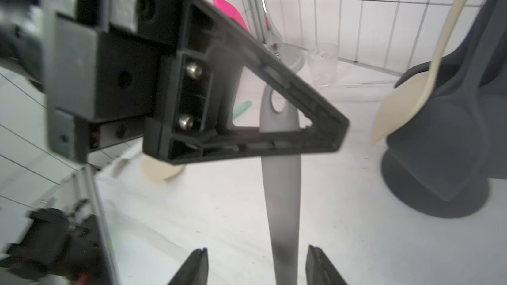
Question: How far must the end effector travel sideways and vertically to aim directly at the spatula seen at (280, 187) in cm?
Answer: 1.2 cm right and 2.0 cm up.

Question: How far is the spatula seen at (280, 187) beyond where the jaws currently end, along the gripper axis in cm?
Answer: 2.3 cm.

